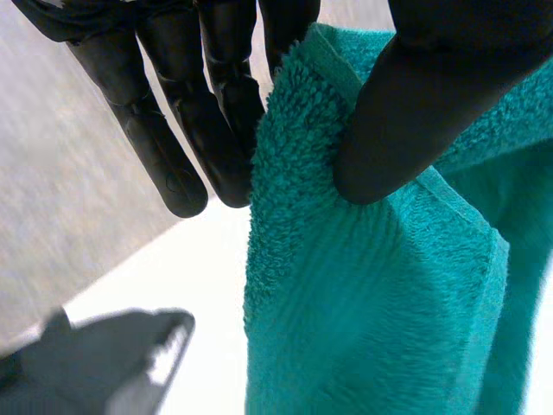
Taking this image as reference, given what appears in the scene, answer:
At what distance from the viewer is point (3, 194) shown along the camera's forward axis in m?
0.569

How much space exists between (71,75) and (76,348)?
0.473 metres

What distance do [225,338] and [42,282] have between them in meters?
0.454

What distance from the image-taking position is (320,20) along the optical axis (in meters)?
0.861

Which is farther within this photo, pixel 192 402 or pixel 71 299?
pixel 71 299

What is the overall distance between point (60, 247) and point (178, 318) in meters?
0.365

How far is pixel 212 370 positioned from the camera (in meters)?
0.338

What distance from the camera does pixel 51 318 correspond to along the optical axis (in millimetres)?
527

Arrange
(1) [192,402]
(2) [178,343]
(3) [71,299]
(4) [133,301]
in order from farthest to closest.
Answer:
(3) [71,299]
(4) [133,301]
(2) [178,343]
(1) [192,402]

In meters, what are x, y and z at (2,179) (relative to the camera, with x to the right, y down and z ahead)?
(-0.462, -0.052, 0.565)

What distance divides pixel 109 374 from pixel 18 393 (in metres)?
0.089

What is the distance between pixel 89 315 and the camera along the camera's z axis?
56.2cm

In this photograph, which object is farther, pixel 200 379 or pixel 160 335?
pixel 160 335

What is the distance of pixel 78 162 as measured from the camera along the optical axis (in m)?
0.622

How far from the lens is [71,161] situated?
61.5cm

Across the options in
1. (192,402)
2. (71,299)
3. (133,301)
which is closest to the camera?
(192,402)

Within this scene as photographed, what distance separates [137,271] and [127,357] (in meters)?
0.299

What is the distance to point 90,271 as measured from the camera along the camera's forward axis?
663 mm

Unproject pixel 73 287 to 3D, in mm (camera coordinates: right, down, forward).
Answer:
(-394, 149, 651)

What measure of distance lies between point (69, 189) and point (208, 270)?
1.077 ft

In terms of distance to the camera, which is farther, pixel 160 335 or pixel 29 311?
pixel 29 311

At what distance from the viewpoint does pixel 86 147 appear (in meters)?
0.625

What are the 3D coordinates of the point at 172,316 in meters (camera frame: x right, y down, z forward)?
(-0.125, 0.127, 0.404)
